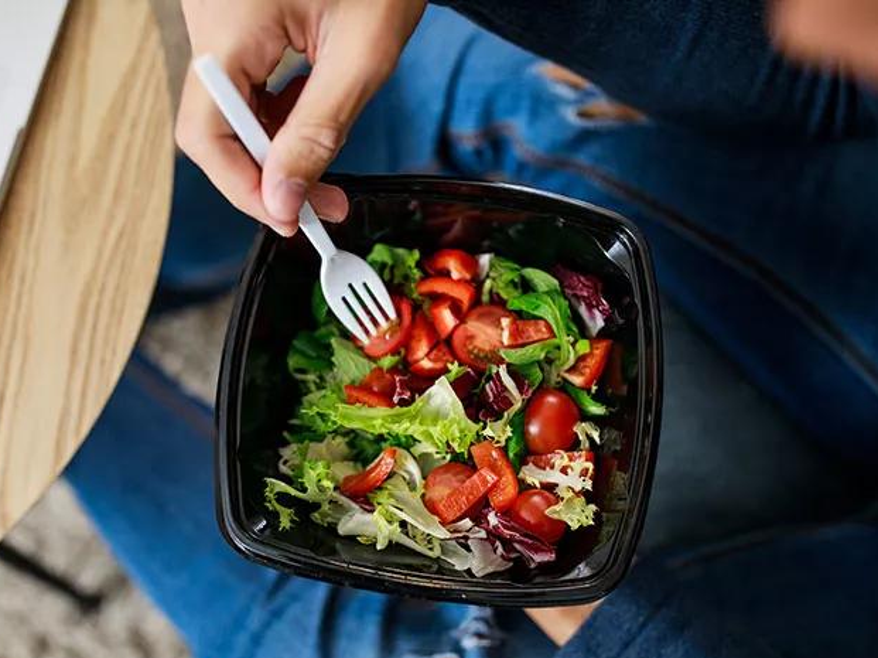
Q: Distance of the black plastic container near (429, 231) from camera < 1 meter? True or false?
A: True.
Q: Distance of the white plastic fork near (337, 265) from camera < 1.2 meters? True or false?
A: True.
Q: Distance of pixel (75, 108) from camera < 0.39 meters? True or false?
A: False.
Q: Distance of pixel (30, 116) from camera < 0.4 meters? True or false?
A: False.
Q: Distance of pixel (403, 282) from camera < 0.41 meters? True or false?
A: False.
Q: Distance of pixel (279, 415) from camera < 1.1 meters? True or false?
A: True.
